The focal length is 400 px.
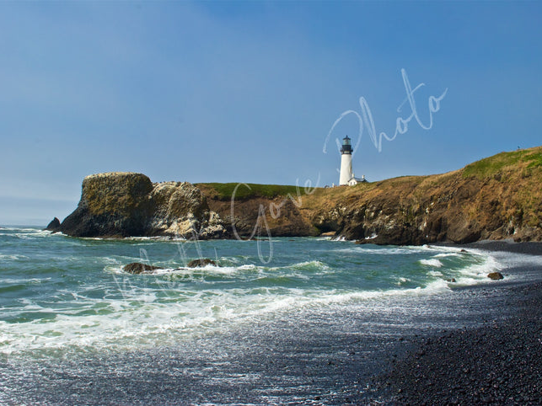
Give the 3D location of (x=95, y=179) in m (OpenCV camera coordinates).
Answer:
(-25.38, -3.34, 58.45)

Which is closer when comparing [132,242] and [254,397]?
[254,397]

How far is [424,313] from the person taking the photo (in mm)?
10140

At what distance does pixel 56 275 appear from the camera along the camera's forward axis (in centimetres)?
1845

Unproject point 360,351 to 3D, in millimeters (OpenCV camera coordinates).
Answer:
(1634, 2720, 7239)

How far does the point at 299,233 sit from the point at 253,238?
41.7ft

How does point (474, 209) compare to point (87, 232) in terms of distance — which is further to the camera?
point (87, 232)

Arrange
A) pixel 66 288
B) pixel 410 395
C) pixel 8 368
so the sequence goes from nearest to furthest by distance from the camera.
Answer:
1. pixel 410 395
2. pixel 8 368
3. pixel 66 288

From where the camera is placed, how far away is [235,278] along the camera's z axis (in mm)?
17766

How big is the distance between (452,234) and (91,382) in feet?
141

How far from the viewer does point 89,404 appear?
532 centimetres

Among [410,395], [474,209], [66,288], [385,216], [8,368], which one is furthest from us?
[385,216]

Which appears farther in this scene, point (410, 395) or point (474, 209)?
point (474, 209)

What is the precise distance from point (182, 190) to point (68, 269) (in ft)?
132

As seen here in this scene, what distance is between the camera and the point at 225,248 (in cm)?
3923

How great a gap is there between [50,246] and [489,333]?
37.4m

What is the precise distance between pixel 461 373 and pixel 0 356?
783cm

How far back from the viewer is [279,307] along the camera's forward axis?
11372mm

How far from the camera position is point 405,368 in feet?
20.5

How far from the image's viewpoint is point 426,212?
158 feet

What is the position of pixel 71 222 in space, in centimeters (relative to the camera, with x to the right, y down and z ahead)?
(-2945, 294, 5962)

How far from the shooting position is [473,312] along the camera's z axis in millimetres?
10014

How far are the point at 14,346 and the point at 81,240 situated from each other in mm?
43788
